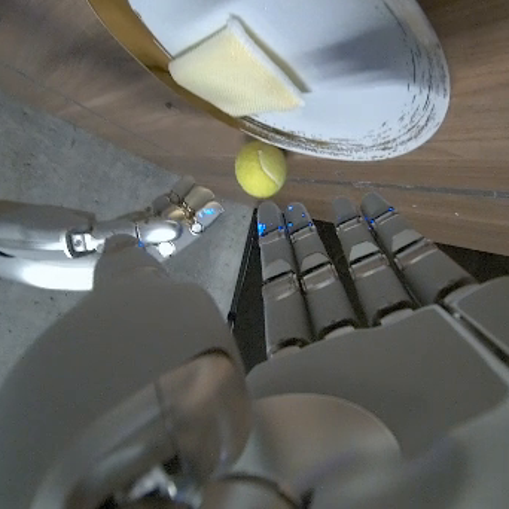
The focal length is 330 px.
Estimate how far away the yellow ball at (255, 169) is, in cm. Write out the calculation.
Real size ≈ 6.8 cm
Edge pixels: (235, 164), (284, 176)
Size in pixels = √((284 - 235)² + (176 - 164)²) = 50 px
Distance = focal length · real size / size in pixels = 330 · 6.8 / 50 = 44.9 cm
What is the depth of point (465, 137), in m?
0.28
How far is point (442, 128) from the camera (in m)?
0.28
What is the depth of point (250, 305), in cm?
98.4
